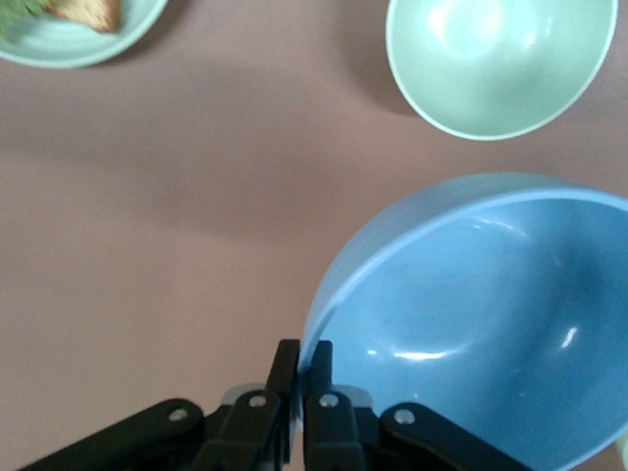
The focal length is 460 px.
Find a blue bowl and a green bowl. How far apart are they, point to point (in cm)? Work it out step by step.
Blue bowl: pixel (523, 305), depth ≈ 19.0 cm
Green bowl: pixel (502, 15), depth ≈ 30.5 cm
Gap across the image ≈ 17.5 cm
Depth gap = 30.5 - 19.0 = 11.5 cm
Total distance = √(gap across the image² + depth gap²) = √(17.5² + 11.5²) = 20.9 cm
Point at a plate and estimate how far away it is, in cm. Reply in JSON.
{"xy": [46, 41], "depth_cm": 31.4}
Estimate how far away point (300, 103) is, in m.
0.34
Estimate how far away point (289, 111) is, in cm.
34.5
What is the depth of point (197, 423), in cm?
10.9
